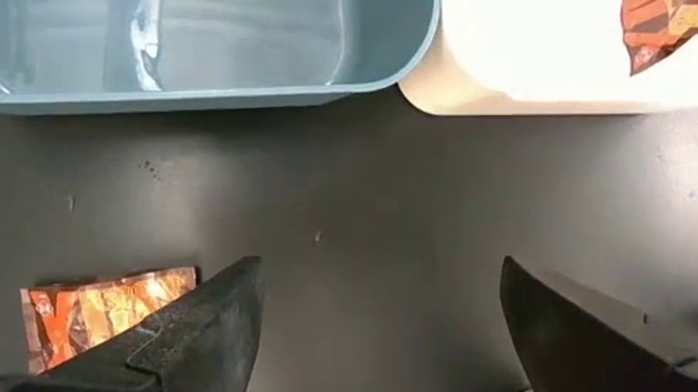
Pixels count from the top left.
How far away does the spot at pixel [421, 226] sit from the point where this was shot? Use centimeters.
24.9 centimetres
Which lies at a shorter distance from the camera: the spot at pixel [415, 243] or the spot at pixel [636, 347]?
the spot at pixel [636, 347]
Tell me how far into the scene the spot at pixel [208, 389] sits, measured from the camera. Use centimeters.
7.2 centimetres
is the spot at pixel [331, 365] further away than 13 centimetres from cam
yes
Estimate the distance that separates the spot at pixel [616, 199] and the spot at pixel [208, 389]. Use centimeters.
27.5 centimetres
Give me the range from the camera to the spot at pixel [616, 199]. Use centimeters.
27.5 centimetres
